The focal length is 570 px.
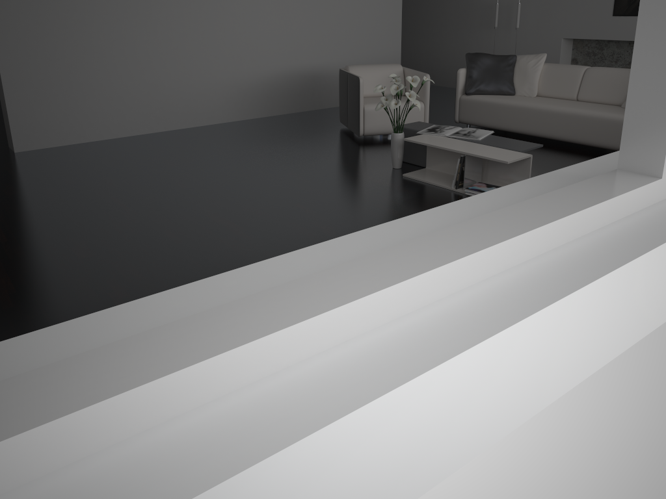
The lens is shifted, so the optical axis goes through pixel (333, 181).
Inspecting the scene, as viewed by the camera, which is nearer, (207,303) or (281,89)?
(207,303)

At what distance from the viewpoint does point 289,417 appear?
0.68m

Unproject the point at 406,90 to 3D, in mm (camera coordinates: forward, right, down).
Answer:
(6389, 824, -1007)

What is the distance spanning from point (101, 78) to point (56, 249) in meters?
3.12

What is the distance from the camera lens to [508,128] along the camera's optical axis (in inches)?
234

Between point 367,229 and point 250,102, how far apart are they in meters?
6.05

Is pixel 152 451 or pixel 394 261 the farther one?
pixel 394 261

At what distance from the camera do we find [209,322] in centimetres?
78

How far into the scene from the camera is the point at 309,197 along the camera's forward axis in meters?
4.18

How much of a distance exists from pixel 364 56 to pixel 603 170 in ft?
21.7

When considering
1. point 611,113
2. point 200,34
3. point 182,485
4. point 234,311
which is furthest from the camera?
point 200,34

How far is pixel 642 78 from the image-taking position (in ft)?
4.49

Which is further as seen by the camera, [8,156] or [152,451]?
[8,156]

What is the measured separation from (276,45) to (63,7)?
8.12ft

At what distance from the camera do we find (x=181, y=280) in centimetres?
294

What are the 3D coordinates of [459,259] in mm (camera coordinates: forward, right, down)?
(957, 211, 132)

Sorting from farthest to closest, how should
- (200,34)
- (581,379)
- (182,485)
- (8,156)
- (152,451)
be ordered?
(200,34), (8,156), (581,379), (152,451), (182,485)

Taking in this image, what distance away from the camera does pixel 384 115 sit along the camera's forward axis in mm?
5825

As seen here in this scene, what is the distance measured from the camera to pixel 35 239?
349 centimetres

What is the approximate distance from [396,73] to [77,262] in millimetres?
4193

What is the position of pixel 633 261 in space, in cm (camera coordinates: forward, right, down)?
(215, 112, 30)

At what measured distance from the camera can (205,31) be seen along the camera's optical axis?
654cm

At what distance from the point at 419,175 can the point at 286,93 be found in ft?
10.6
